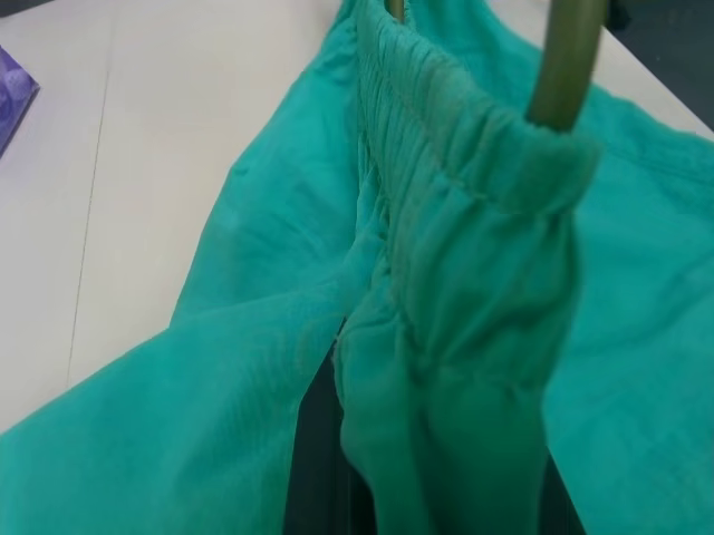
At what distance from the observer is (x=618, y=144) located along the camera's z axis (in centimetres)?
21.7

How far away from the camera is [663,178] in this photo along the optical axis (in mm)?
202

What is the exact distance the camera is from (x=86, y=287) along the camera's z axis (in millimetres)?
270

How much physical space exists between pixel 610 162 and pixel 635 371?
0.107 meters

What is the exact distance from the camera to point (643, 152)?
0.690 ft

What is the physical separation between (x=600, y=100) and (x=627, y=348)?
0.461 ft

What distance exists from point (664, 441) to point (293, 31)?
1.232 feet

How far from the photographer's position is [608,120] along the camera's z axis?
0.224 m

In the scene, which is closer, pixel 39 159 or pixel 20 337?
pixel 20 337

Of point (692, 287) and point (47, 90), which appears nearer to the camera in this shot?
point (692, 287)

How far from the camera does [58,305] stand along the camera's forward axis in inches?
10.50

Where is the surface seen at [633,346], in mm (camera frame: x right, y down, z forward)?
(104, 29, 165)

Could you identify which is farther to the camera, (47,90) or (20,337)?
(47,90)

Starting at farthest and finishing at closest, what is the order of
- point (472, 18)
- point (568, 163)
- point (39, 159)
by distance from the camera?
point (39, 159) → point (472, 18) → point (568, 163)

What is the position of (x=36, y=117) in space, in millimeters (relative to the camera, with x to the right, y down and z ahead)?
(-289, -138, 391)

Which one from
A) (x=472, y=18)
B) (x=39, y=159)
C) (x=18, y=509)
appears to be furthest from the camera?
(x=39, y=159)

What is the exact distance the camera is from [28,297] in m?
0.276

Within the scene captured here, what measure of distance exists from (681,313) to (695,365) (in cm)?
2.1

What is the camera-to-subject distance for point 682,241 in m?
0.184

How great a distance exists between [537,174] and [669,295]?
12.8cm

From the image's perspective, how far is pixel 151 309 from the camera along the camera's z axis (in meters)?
0.250

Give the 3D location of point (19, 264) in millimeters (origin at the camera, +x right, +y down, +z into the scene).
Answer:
(-229, -4, 294)

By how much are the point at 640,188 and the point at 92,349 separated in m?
0.296
